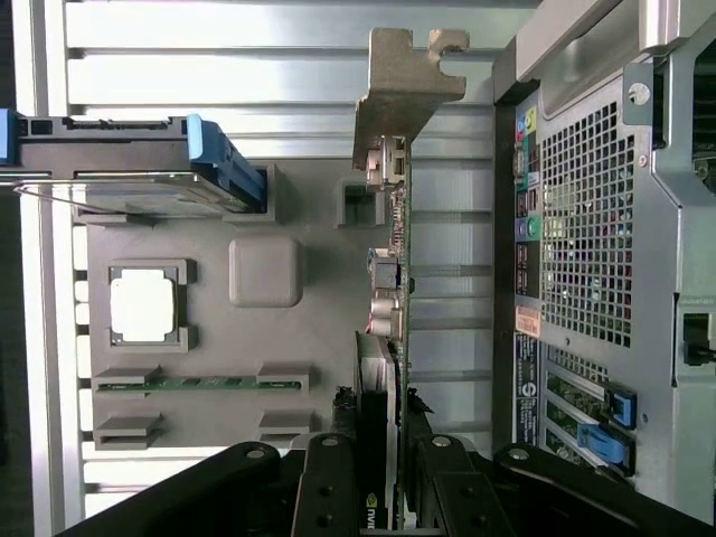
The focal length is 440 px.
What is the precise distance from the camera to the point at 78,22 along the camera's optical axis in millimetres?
314

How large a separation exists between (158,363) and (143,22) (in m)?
0.246

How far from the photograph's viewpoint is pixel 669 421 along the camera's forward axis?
0.166 metres

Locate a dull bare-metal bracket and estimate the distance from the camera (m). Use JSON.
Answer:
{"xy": [405, 79], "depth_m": 0.102}

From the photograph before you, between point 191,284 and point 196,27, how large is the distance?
0.186 m

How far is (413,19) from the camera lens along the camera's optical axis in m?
0.319

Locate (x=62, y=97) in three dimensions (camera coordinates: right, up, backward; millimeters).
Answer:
(-213, 127, -314)

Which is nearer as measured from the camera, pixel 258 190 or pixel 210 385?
pixel 258 190

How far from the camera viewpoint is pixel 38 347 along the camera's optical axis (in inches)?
12.59

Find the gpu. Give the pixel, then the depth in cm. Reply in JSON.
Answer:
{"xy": [392, 303], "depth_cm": 14.6}

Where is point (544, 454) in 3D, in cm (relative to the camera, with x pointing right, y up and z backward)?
(4.3, -4.2, -10.1)

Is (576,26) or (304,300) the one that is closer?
(576,26)

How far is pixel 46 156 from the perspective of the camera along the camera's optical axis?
0.165m

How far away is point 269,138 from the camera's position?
32.1 cm

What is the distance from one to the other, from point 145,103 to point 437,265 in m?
0.244

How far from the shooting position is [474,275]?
32.9 cm

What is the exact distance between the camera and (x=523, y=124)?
0.970 feet

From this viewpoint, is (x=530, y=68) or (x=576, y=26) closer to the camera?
(x=576, y=26)

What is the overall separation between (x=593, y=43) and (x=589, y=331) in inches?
6.12
